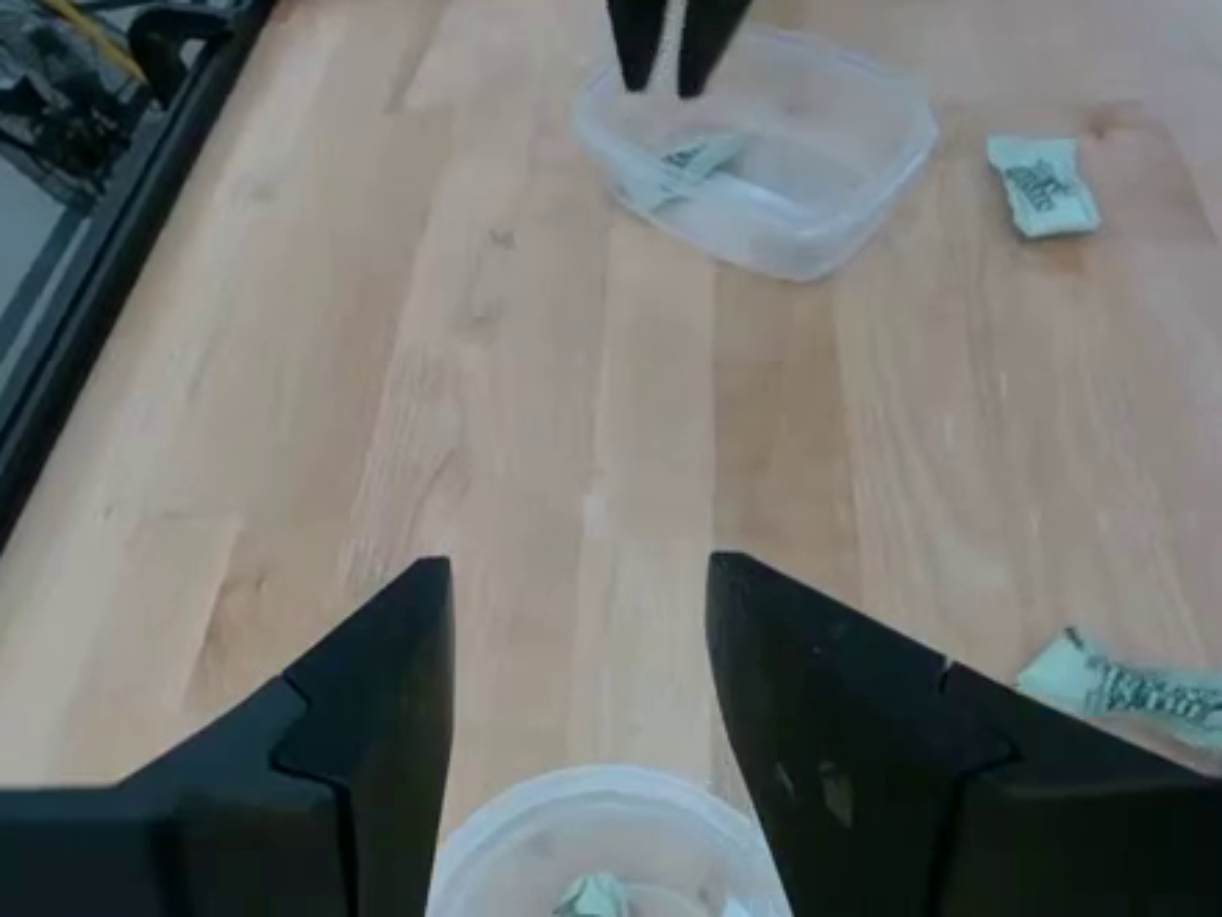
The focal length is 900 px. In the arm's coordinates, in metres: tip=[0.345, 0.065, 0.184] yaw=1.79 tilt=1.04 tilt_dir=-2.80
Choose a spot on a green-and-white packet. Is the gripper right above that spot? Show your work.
Green-and-white packet: pixel (1220, 709)
Where the gripper would land: (665, 901)
Offset right in the image ≈ 0.152 m
Offset up in the image ≈ 0.036 m
Image right, in the arm's axes = (cos(yaw), sin(yaw)) = (cos(1.79), sin(1.79)) = (-0.217, 0.976)
Image up, in the arm's axes = (-sin(yaw), cos(yaw)) = (-0.976, -0.217)
Move = offset right · image right + offset up · image up = 0.152 · (-0.217, 0.976) + 0.036 · (-0.976, -0.217) = (-0.068, 0.141) m
New position = tip + move = (0.345, 0.065) + (-0.068, 0.141) = (0.277, 0.206) m
Length of the move = √((-0.068)² + 0.141²) = 0.157 m
Lined up (within 0.02 m)? 0.157 ≥ 0.02, so no
